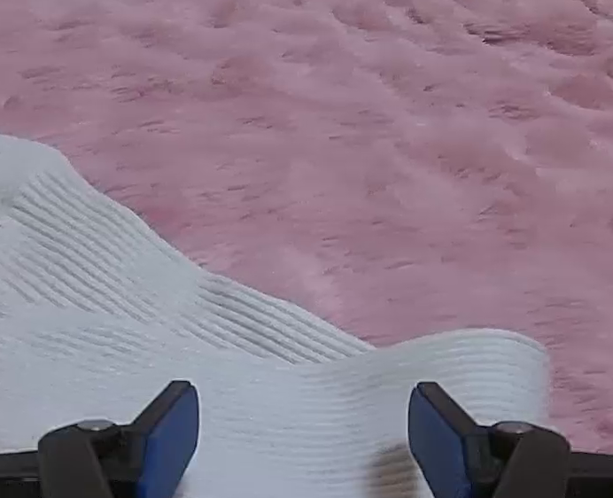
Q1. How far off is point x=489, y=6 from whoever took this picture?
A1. 62.7 cm

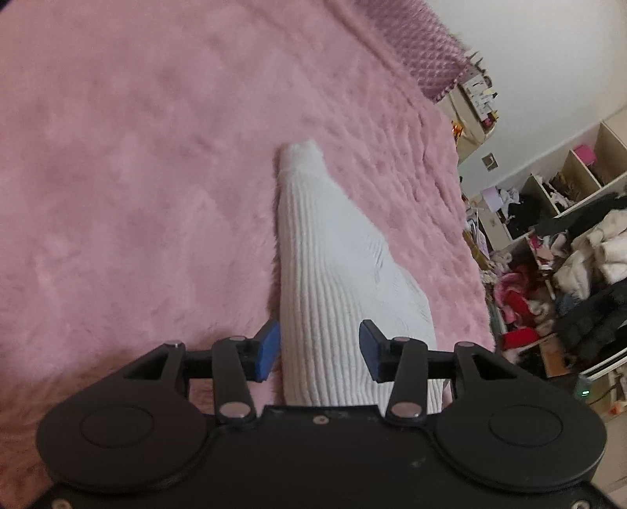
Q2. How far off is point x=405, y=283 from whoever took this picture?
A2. 33.2 cm

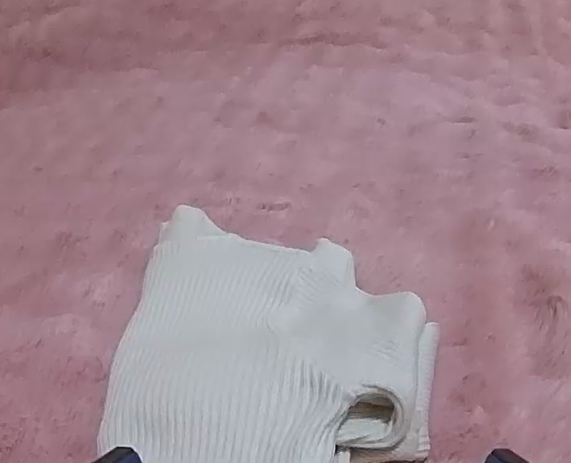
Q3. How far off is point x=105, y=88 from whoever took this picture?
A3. 99.1 cm

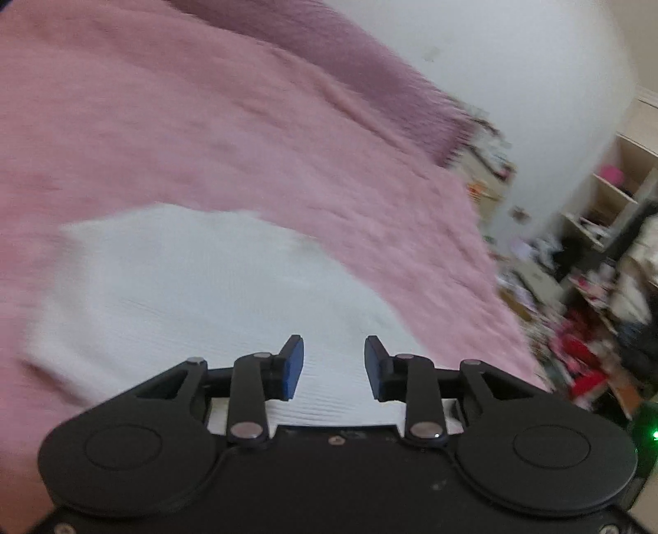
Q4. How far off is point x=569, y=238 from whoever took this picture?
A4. 200.2 cm

